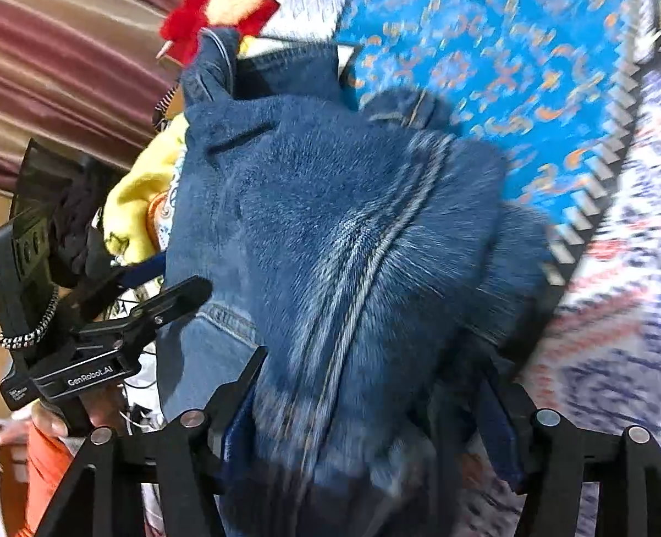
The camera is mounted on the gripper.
Q1. Along the viewing direction, how far away is point (95,298)? No need to be exact.
A1. about 21 centimeters

Q2. Checking: how far is point (136,171) from point (586,355)? No need to be exact.
A2. about 39 centimeters

Q3. From where the camera stands, is point (174,471) or point (196,272) closer?
A3. point (174,471)

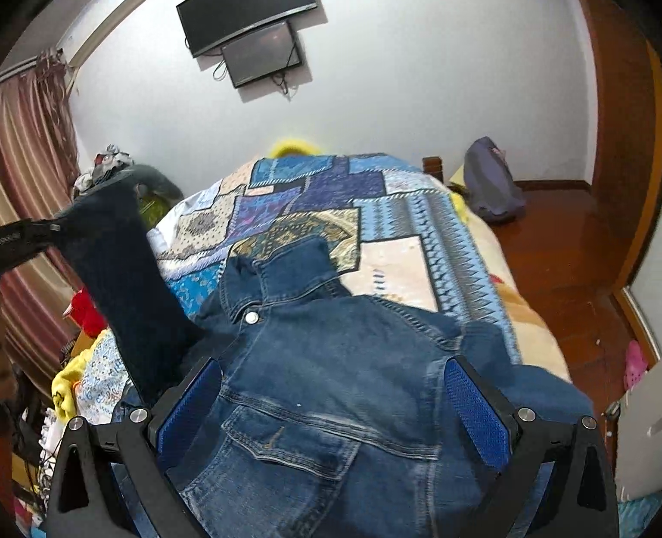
Q4. Along the viewing direction, how far away is point (370,116)? No need to be exact.
A4. about 128 centimeters

Q5. Checking: how far is point (346,209) from point (405,96)? No need to be exact.
A5. about 114 centimeters

Q6. From where the camera stands, is point (363,404) or point (405,96) closer?
A6. point (363,404)

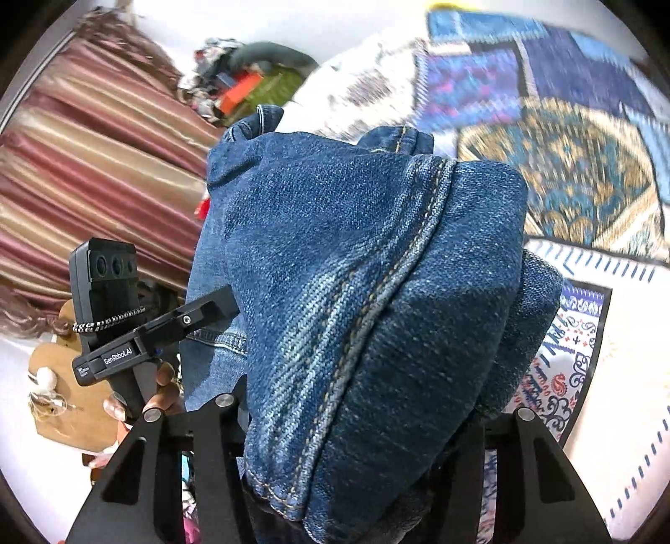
Q7. Along the viewing direction, how far away is point (268,81)? No need to be exact.
A7. about 113 centimeters

Q8. Checking: how far is point (202,358) from point (550,343)? No need to be exact.
A8. about 25 centimeters

Q9. From where the camera stands, is point (151,219) or point (202,358) closer?
A9. point (202,358)

